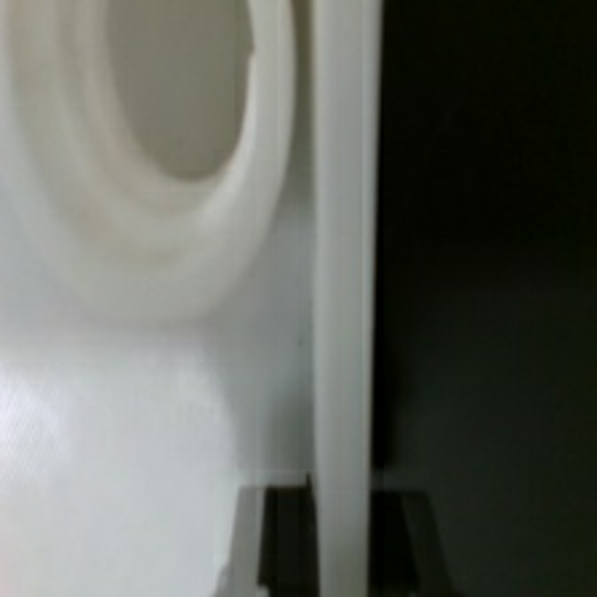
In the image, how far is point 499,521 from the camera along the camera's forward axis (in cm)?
10.3

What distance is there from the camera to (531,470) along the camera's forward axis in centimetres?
10.0

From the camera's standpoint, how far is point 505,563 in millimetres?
105

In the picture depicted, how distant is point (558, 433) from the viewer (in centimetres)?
9.8

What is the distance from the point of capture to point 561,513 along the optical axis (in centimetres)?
10.2

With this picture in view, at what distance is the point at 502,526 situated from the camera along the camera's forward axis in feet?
0.338

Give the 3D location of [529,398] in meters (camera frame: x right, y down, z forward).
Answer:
(0.051, 0.013, 0.096)

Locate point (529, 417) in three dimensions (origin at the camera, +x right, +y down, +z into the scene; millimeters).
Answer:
(52, 16, 97)

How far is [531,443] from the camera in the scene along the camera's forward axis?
0.323 ft

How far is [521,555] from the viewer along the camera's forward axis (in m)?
0.105

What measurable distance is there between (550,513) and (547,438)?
12mm

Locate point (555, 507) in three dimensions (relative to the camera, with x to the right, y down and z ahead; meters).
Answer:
(0.061, 0.029, 0.102)

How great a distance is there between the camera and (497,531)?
0.103m
